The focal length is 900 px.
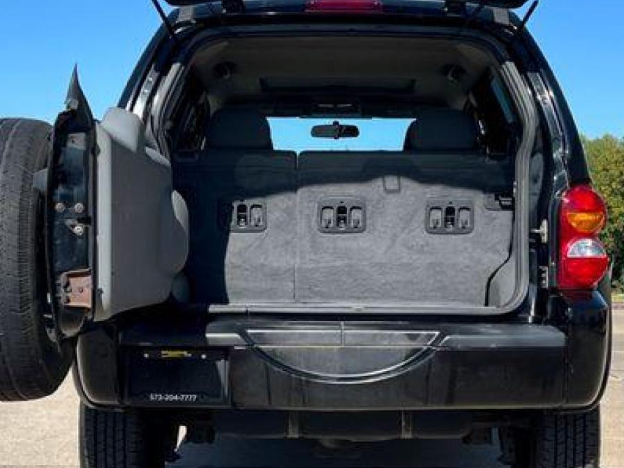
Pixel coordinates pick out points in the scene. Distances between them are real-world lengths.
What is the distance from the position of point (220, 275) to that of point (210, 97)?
4.09ft

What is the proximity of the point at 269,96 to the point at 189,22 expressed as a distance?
1.57 metres

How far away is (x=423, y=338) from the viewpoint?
2936 mm

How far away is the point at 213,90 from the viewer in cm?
455

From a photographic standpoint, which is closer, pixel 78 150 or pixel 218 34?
pixel 78 150

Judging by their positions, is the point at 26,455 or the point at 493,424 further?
the point at 26,455

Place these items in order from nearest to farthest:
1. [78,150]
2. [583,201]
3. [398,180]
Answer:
[78,150] < [583,201] < [398,180]

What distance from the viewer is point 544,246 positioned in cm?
321

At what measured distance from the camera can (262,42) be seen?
3.73m

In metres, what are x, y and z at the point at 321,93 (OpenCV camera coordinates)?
(0.05, -0.78, 4.95)

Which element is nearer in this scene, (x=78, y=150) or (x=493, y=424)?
(x=78, y=150)

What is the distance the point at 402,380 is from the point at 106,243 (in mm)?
1035

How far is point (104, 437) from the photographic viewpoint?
11.1ft

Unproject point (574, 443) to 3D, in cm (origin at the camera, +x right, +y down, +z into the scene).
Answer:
(97, 78, 335)

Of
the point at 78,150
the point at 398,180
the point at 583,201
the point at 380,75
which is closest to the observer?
the point at 78,150

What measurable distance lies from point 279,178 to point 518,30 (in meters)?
1.14

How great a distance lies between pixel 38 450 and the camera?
15.7ft

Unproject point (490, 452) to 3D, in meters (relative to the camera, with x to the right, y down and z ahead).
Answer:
(0.98, 1.20, 4.97)

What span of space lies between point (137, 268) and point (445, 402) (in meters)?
1.08

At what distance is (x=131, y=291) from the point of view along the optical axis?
9.12 feet

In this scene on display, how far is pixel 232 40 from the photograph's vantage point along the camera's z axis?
3.59m

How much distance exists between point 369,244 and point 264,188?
50 cm

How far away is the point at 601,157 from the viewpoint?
7145cm
